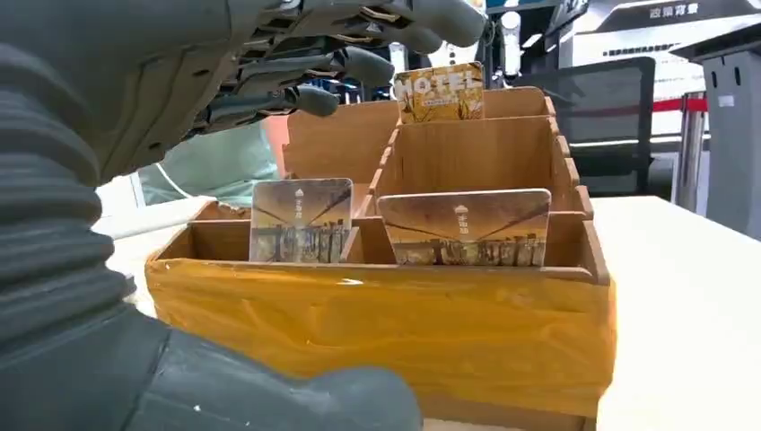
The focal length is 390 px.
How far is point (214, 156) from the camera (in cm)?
86.5
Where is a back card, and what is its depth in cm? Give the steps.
Pixel: (438, 92)
Edges: (398, 98), (484, 89)
Span in the image = sqrt((484 - 398)^2 + (98 - 89)^2) = 86 px
Real span: about 5.7 cm
Distance = focal length * real span / span in the image = 390 * 5.7 / 86 = 25.8 cm
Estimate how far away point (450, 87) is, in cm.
25.1
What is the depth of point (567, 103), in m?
1.333
